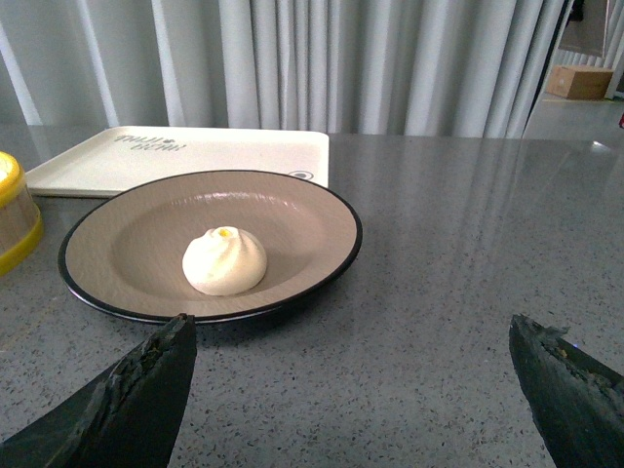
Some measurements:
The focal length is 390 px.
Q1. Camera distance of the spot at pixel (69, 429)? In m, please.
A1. 0.06 m.

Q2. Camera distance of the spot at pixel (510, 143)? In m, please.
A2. 0.69 m.

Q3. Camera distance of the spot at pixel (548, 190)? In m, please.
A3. 0.51 m.

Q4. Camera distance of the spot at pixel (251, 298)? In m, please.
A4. 0.24 m.

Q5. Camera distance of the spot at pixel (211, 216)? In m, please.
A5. 0.36 m.

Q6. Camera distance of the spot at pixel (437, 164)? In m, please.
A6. 0.59 m.

